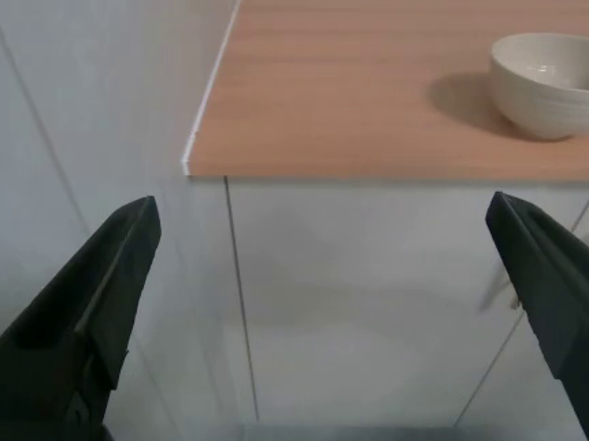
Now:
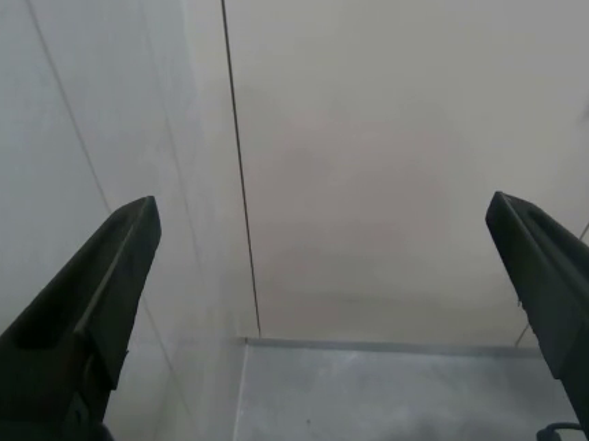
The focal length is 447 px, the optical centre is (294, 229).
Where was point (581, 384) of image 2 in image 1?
on the gripper
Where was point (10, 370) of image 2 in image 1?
on the gripper
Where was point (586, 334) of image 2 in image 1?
on the gripper
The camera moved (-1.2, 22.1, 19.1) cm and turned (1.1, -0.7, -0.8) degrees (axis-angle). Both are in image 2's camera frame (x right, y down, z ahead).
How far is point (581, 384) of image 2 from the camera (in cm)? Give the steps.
Same point in image 1: it moves with the camera, so can't triangulate
Estimated depth ≈ 8.8 cm
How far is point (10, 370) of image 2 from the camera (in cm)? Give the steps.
Same point in image 1: it moves with the camera, so can't triangulate
Estimated depth ≈ 7.2 cm
